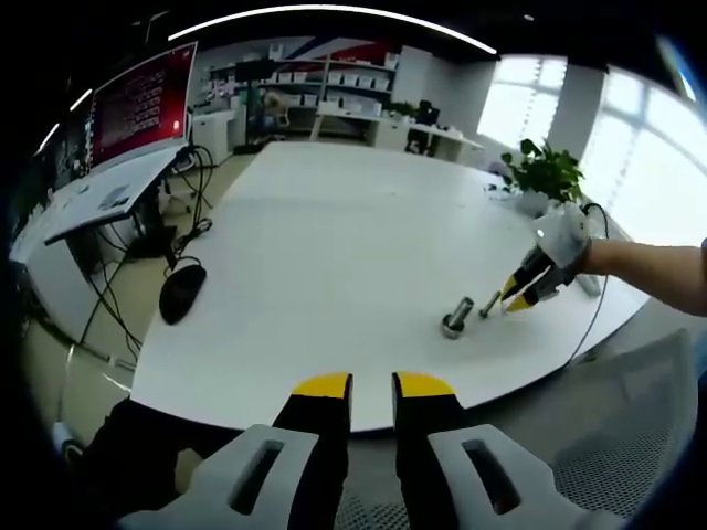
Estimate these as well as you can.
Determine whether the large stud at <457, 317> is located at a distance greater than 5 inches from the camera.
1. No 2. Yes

2

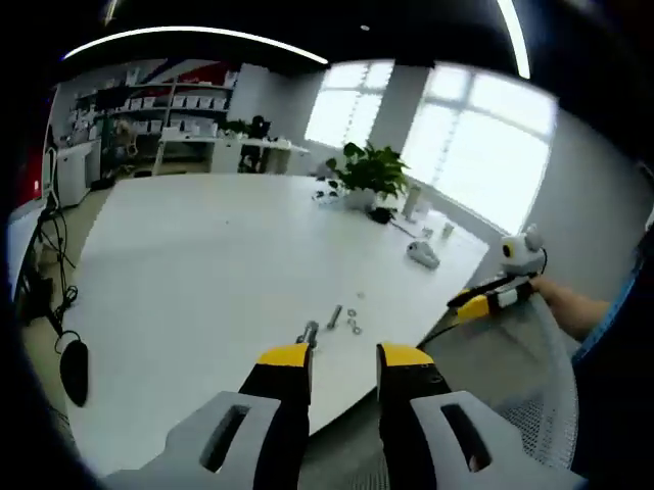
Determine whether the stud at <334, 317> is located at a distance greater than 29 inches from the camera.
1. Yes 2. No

2

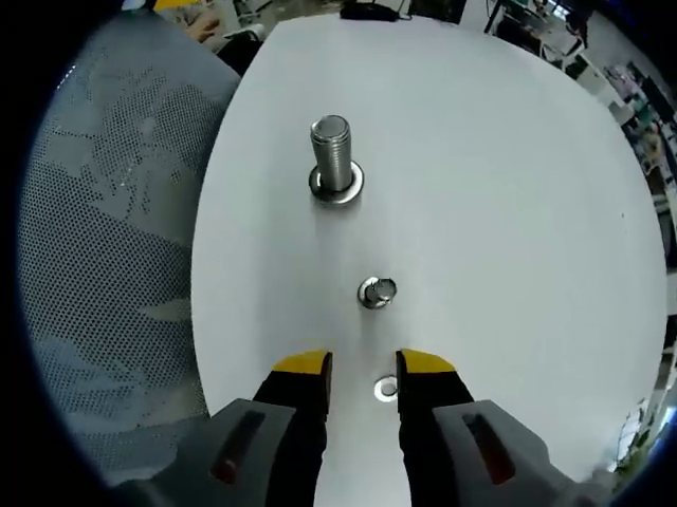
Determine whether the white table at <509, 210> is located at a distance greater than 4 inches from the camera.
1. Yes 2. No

1

